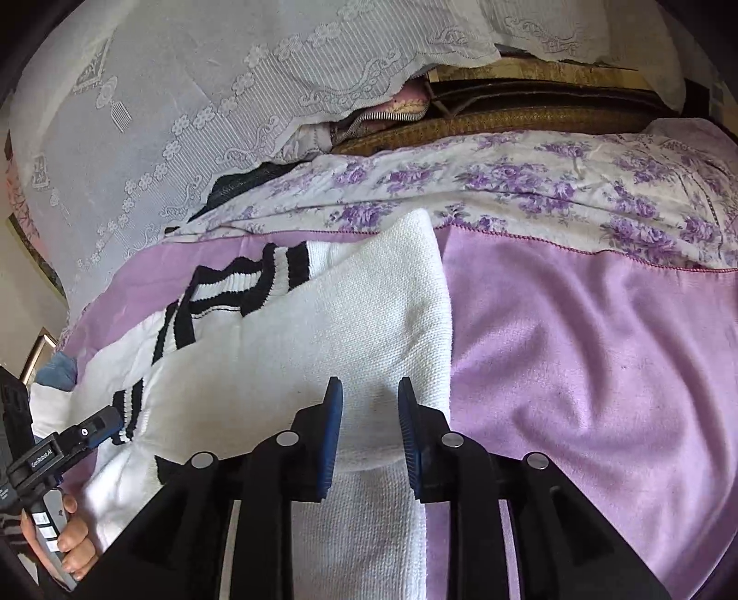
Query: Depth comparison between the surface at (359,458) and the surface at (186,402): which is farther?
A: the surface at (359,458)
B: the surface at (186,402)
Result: B
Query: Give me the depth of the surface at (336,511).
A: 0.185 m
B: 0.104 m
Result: B
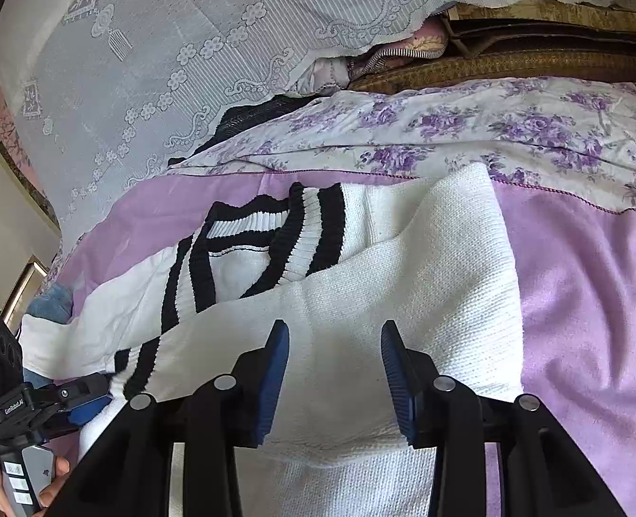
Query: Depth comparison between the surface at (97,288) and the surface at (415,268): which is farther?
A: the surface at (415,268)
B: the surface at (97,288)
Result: B
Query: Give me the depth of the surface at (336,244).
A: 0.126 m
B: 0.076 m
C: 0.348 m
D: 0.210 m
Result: D
